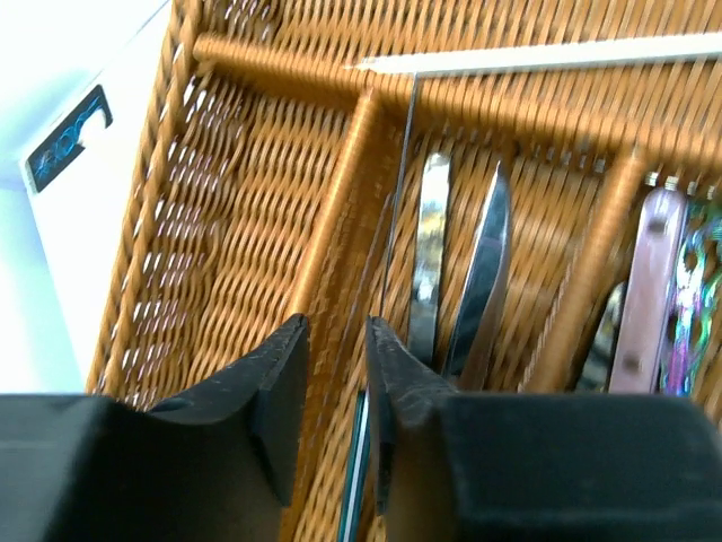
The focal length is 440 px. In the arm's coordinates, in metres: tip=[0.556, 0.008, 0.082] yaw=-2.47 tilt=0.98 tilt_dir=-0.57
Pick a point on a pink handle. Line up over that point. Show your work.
Pink handle: at (653, 282)
Where the gripper would land: (336, 325)
Error right in the image ~ 0.095 m
Error up in the image ~ 0.014 m
Image right, in the arm's axes = (cos(yaw), sin(yaw)) = (cos(-2.47), sin(-2.47)) = (-0.783, -0.622)
Image up, in the arm's axes = (-sin(yaw), cos(yaw)) = (0.622, -0.783)
Move = error right * image right + error up * image up = 0.095 * (-0.783, -0.622) + 0.014 * (0.622, -0.783) = (-0.066, -0.070) m
New position = tip + move = (0.556, 0.008) + (-0.066, -0.070) = (0.490, -0.062) m
Length of the move = sqrt((-0.066)**2 + (-0.070)**2) = 0.096 m
Lined up before moving (within 0.02 m)? 0.096 >= 0.02, so no
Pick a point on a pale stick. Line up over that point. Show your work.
Pale stick: at (543, 54)
Where the gripper would land: (336, 325)
Error right in the image ~ 0.062 m
Error up in the image ~ 0.101 m
Image right, in the arm's axes = (cos(yaw), sin(yaw)) = (cos(-2.47), sin(-2.47)) = (-0.783, -0.622)
Image up, in the arm's axes = (-sin(yaw), cos(yaw)) = (0.622, -0.783)
Move = error right * image right + error up * image up = 0.062 * (-0.783, -0.622) + 0.101 * (0.622, -0.783) = (0.014, -0.118) m
New position = tip + move = (0.556, 0.008) + (0.014, -0.118) = (0.570, -0.110) m
Length of the move = sqrt(0.014**2 + (-0.118)**2) = 0.119 m
Lined up before moving (within 0.02 m)? 0.119 >= 0.02, so no
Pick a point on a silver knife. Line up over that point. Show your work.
Silver knife: at (480, 271)
Where the gripper would land: (336, 325)
Error right in the image ~ 0.037 m
Error up in the image ~ 0.019 m
Image right, in the arm's axes = (cos(yaw), sin(yaw)) = (cos(-2.47), sin(-2.47)) = (-0.783, -0.622)
Image up, in the arm's axes = (-sin(yaw), cos(yaw)) = (0.622, -0.783)
Move = error right * image right + error up * image up = 0.037 * (-0.783, -0.622) + 0.019 * (0.622, -0.783) = (-0.017, -0.038) m
New position = tip + move = (0.556, 0.008) + (-0.017, -0.038) = (0.539, -0.030) m
Length of the move = sqrt((-0.017)**2 + (-0.038)**2) = 0.042 m
Lined up before moving (within 0.02 m)? 0.042 >= 0.02, so no
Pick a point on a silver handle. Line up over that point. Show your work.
Silver handle: at (426, 261)
Where the gripper would land: (336, 325)
Error right in the image ~ 0.015 m
Error up in the image ~ 0.024 m
Image right, in the arm's axes = (cos(yaw), sin(yaw)) = (cos(-2.47), sin(-2.47)) = (-0.783, -0.622)
Image up, in the arm's axes = (-sin(yaw), cos(yaw)) = (0.622, -0.783)
Move = error right * image right + error up * image up = 0.015 * (-0.783, -0.622) + 0.024 * (0.622, -0.783) = (0.003, -0.028) m
New position = tip + move = (0.556, 0.008) + (0.003, -0.028) = (0.559, -0.020) m
Length of the move = sqrt(0.003**2 + (-0.028)**2) = 0.028 m
Lined up before moving (within 0.02 m)? 0.028 >= 0.02, so no
